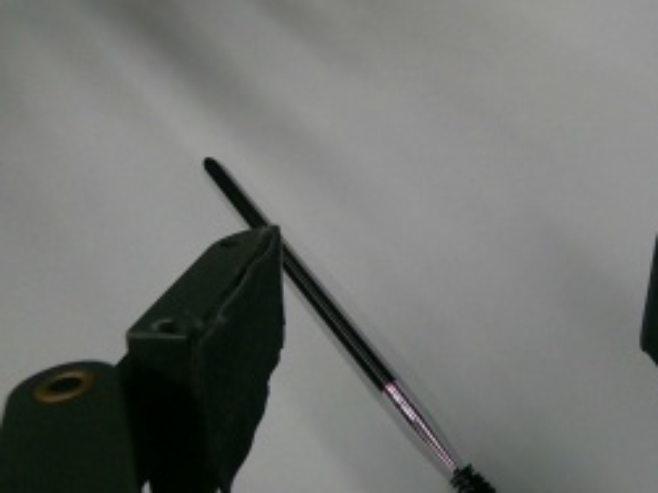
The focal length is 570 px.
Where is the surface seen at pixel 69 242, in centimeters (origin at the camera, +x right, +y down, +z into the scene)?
(-9.3, -0.2, 22.2)

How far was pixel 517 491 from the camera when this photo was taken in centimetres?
14.8

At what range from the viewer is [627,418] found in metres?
0.150

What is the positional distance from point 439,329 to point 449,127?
0.083 metres

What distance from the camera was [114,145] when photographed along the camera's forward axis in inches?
9.59

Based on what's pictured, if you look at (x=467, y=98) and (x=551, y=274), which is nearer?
(x=551, y=274)

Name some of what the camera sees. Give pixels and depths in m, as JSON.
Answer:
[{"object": "wand", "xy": [336, 315], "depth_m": 0.183}]

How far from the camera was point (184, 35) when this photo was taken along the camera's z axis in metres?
0.272

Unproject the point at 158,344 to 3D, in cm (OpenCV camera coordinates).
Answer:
(-1.9, 1.1, 6.9)

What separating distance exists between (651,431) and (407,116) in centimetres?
13.9

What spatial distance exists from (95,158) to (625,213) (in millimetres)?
203

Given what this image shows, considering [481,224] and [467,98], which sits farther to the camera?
[467,98]

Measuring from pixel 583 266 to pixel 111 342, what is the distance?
0.155 meters

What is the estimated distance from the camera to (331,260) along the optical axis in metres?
0.196

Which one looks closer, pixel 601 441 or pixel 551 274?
pixel 601 441

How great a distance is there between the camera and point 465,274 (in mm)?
183

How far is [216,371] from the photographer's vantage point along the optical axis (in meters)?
0.073

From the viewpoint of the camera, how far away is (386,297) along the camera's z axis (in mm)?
185
